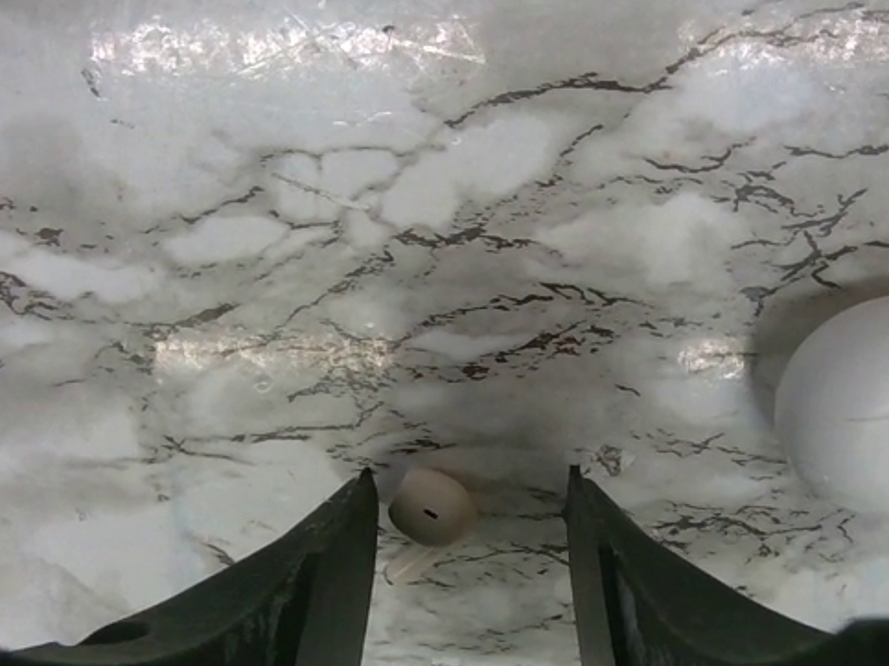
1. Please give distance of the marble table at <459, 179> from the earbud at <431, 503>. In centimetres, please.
~6.7 cm
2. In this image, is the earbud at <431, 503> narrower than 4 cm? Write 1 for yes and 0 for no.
1
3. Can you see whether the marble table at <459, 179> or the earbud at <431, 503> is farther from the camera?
the earbud
